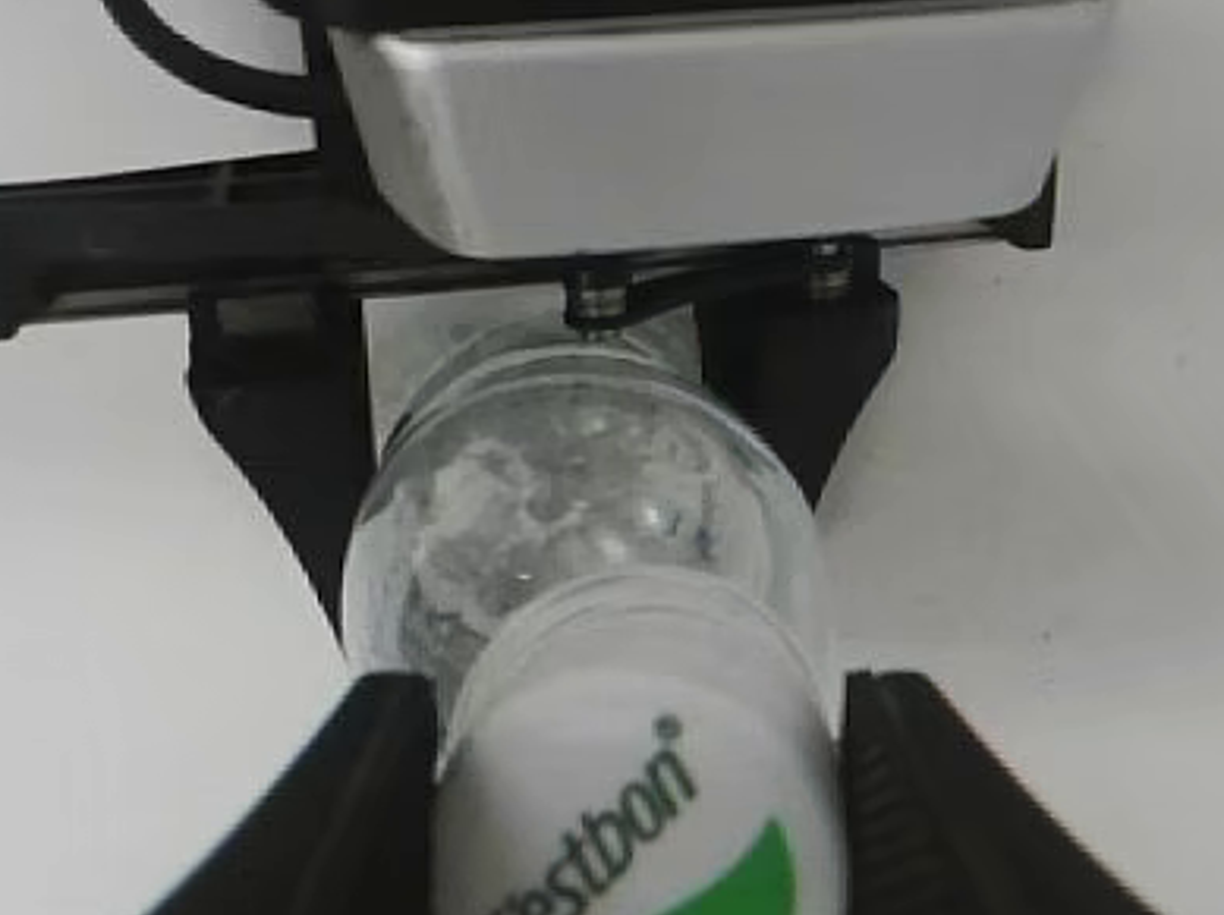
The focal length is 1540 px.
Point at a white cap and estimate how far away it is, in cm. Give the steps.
Pixel: (640, 847)
Opposite edges: (438, 828), (841, 828)
Apparent size = 841 - 438 = 403 px
Physical size ≈ 2.8 cm
Depth = focal length * physical size / apparent size = 1540 * 2.8 / 403 = 10.7 cm
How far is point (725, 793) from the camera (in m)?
0.103
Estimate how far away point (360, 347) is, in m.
0.237
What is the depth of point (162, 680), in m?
0.292
